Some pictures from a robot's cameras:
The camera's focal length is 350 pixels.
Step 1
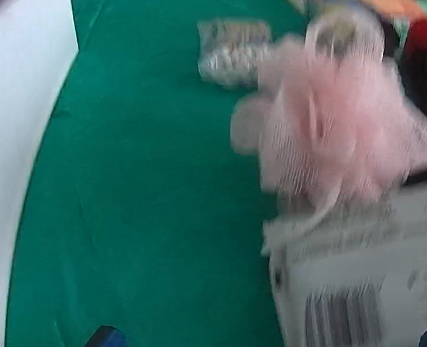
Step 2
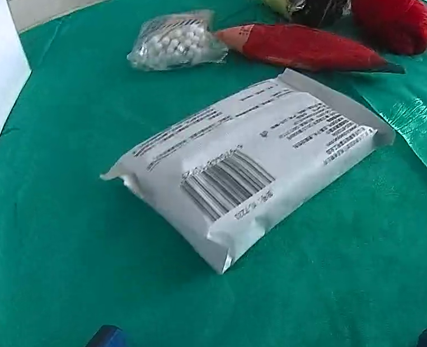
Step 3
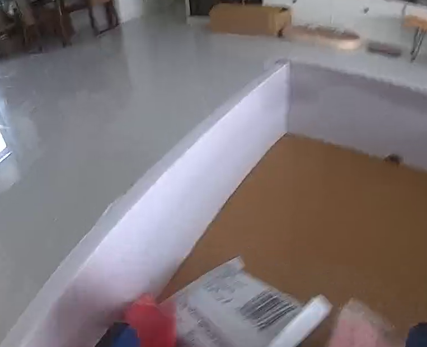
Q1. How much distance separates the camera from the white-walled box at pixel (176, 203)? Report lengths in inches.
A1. 11 inches

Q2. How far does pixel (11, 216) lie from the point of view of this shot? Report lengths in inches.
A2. 56 inches

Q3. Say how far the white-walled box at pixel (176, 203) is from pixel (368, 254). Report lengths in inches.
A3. 7 inches

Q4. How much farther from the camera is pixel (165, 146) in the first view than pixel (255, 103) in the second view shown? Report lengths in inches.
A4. 2 inches

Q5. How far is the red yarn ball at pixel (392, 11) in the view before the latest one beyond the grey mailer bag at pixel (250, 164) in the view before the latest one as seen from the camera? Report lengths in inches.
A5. 4 inches

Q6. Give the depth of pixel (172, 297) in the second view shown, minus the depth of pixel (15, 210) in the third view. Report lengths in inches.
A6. -52 inches

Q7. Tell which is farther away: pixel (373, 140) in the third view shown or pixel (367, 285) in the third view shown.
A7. pixel (373, 140) in the third view shown

